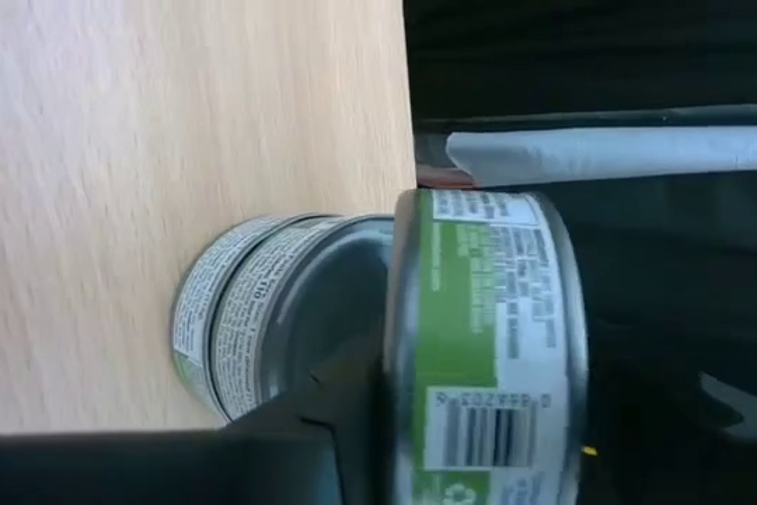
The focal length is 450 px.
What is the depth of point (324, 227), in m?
0.132
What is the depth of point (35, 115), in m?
0.124
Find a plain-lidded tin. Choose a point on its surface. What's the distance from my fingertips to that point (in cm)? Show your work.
Where the fingertips would meet: pixel (485, 333), depth ≈ 10.9 cm
Plain-lidded tin: pixel (487, 334), depth ≈ 7.9 cm
Ahead = object depth - fingertip depth = 7.9 - 10.9 = -3.0 cm
Right of the fingertips ≈ -0.3 cm
Down from the fingertips ≈ -0.5 cm
Distance = sqrt(ahead^2 + right^2 + down^2) = sqrt((-3.0)^2 + (-0.3)^2 + (-0.5)^2) = 3.1 cm
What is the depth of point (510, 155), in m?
1.080
